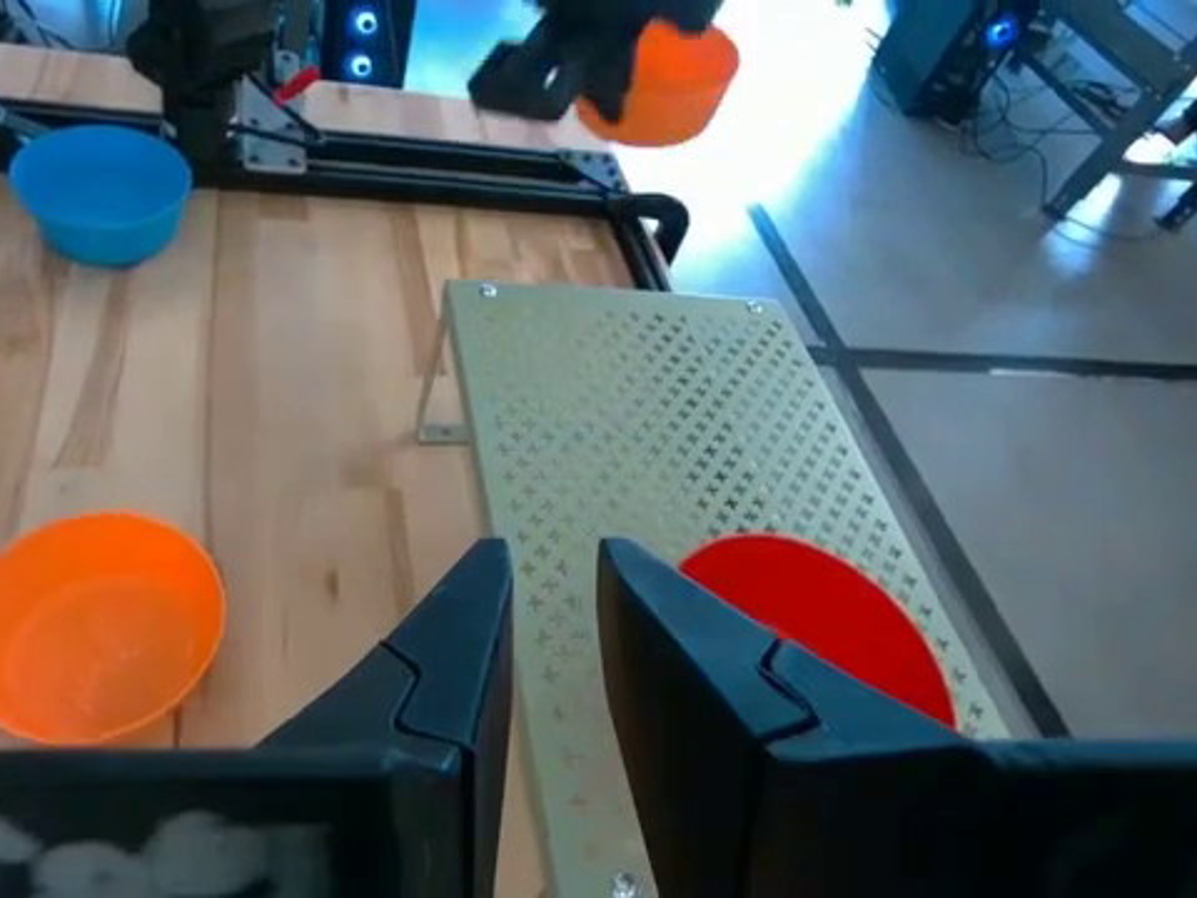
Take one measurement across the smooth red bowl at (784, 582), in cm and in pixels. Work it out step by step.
Physical size ~ 10.1 cm
Edge pixels: (712, 541), (942, 671)
Size in the image = sqrt((942 - 712)**2 + (671 - 541)**2) = 264 px
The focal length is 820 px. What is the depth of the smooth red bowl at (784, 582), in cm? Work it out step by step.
Depth = focal length * physical size / size in the image = 820 * 10.1 / 264 = 31.4 cm
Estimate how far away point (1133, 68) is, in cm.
287.3
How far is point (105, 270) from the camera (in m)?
0.592
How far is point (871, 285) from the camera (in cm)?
249.5
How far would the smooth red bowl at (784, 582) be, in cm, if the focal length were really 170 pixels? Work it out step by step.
Depth = focal length * physical size / size in the image = 170 * 10.1 / 264 = 6.5 cm
